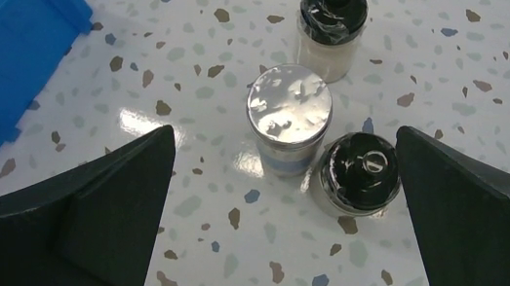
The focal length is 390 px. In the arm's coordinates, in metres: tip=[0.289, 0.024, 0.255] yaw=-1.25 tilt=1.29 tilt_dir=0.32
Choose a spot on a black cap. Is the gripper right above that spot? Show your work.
Black cap: pixel (360, 166)
Going straight down, the gripper lands at: (285, 208)
Offset right in the picture ≈ 0.049 m
Offset up in the picture ≈ 0.010 m
Picture right, in the arm's axes = (cos(yaw), sin(yaw)) = (cos(-1.25), sin(-1.25)) = (0.315, -0.949)
Picture up, in the arm's axes = (-sin(yaw), cos(yaw)) = (0.949, 0.315)
Move = offset right · picture right + offset up · picture up = 0.049 · (0.315, -0.949) + 0.010 · (0.949, 0.315) = (0.025, -0.043) m
Target = tip + move = (0.289, 0.024) + (0.025, -0.043) = (0.314, -0.019) m
Length of the move = √(0.025² + (-0.043)²) = 0.050 m
Lined up (within 0.02 m)? 0.050 ≥ 0.02, so no
